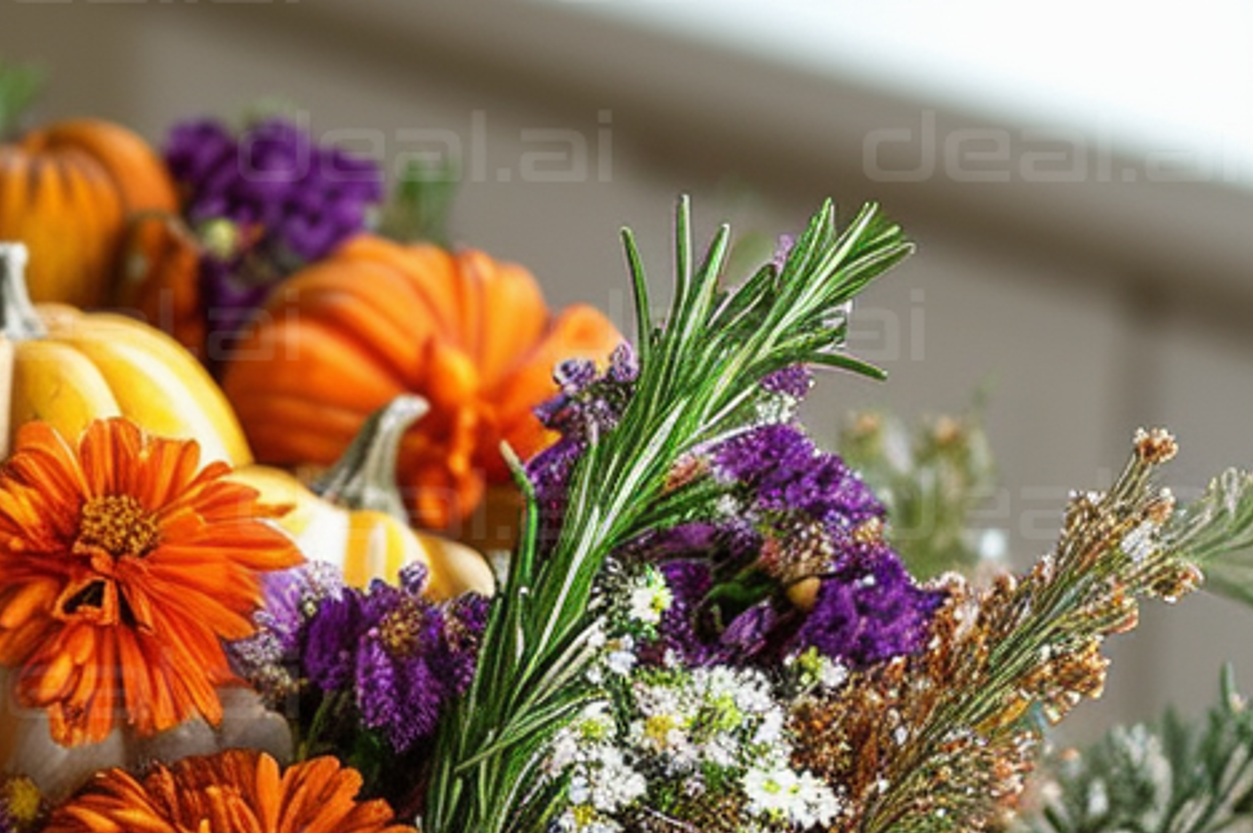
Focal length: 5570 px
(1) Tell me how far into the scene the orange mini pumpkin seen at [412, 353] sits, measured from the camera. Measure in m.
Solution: Approximately 1.16 metres.
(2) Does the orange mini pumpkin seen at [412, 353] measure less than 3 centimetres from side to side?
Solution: Nope.
